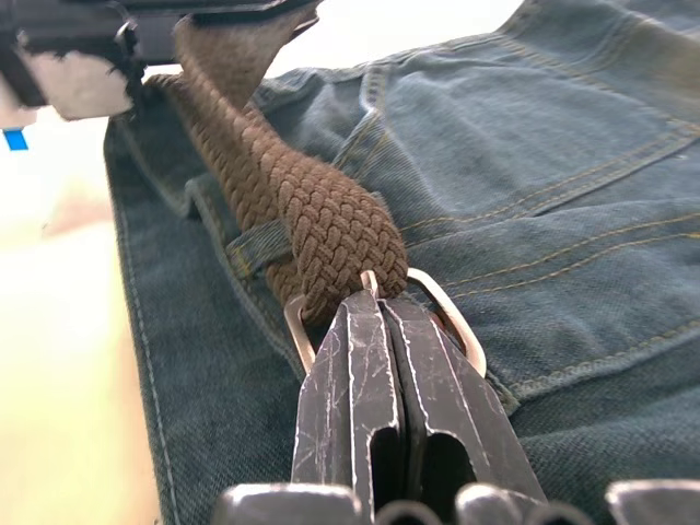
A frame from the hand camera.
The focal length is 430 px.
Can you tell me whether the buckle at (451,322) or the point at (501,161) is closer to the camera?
the buckle at (451,322)
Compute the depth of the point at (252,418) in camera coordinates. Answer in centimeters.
approximately 10.6 cm
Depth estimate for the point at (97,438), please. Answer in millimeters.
approximately 99 mm
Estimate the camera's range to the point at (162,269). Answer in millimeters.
approximately 137 mm
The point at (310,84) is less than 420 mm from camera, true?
yes
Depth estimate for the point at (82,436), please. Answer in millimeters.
approximately 99 mm
